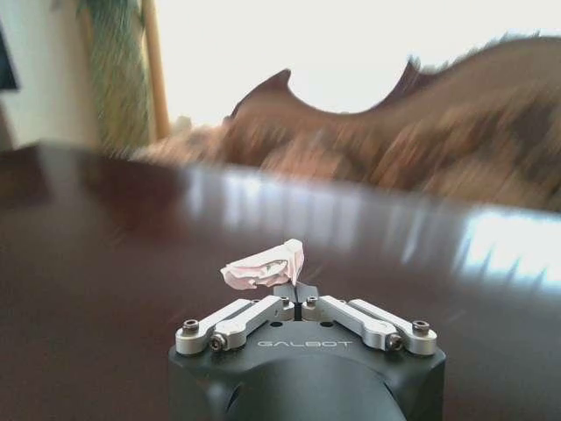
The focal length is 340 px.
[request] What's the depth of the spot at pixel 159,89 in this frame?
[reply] 2484mm.
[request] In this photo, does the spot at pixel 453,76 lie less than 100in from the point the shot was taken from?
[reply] Yes.
